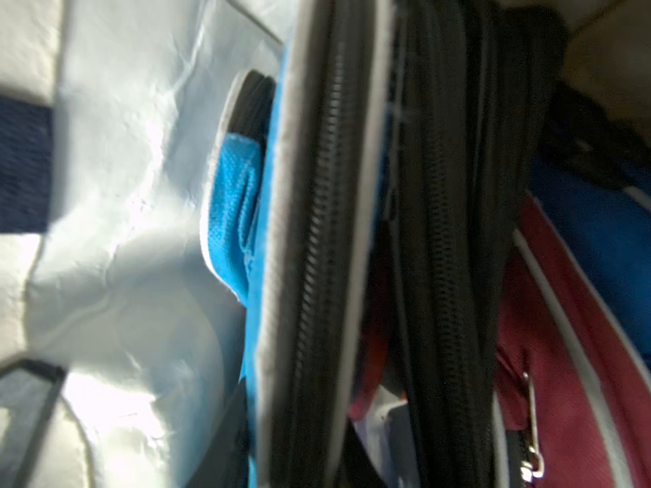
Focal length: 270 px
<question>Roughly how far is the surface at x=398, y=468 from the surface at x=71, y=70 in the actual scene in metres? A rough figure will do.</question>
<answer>Around 0.18 metres</answer>
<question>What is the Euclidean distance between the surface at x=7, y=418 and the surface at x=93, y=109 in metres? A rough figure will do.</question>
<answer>Around 0.11 metres</answer>
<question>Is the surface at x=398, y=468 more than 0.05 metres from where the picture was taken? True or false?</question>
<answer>True</answer>
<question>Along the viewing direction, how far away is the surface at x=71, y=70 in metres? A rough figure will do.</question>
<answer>Around 0.07 metres</answer>
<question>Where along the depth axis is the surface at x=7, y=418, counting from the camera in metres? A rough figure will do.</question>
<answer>Around 0.09 metres</answer>
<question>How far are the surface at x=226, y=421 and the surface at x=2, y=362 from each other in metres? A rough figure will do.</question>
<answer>Around 0.10 metres</answer>
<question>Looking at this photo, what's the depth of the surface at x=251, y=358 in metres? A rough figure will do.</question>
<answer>Around 0.06 metres</answer>
